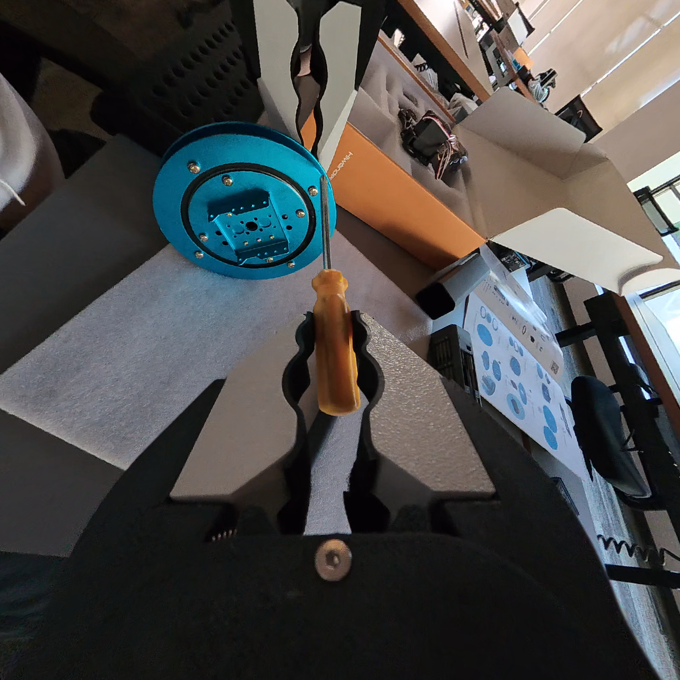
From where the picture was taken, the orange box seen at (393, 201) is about 39.4 cm away.
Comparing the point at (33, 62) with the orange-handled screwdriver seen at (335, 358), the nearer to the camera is the orange-handled screwdriver seen at (335, 358).
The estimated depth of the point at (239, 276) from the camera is 26.0 cm.
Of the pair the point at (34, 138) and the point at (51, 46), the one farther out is the point at (51, 46).
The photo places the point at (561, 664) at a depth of 4.0 cm.
